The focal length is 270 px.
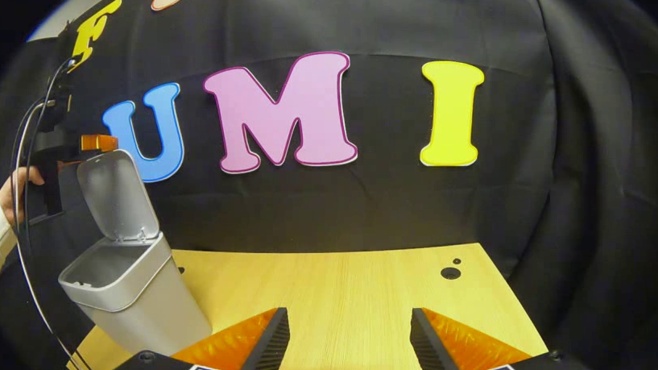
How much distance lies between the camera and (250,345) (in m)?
0.092

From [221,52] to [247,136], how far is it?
0.276 m

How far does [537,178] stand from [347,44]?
69.3 cm

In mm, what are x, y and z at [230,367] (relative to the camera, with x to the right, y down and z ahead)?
(-41, 79, 71)

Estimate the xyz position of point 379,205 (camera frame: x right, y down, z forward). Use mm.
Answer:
(139, 61, 692)

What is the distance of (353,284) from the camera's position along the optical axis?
0.619m

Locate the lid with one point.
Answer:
[116, 192]

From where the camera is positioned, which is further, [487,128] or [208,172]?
[208,172]

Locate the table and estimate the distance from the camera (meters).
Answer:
(345,276), 0.655 meters

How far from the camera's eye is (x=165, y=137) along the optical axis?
623 millimetres

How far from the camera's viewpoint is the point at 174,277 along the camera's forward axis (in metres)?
0.400

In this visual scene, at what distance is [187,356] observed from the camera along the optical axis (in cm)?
7.3

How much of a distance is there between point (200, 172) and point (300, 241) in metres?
0.379

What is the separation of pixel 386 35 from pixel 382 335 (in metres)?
0.769

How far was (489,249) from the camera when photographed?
726 mm

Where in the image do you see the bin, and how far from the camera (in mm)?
(132,301), 270 mm

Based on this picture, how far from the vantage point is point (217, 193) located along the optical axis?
2.288 feet

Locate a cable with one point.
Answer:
(18, 238)

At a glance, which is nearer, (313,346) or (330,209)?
(313,346)

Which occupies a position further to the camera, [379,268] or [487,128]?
[379,268]

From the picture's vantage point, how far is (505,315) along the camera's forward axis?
41.5cm
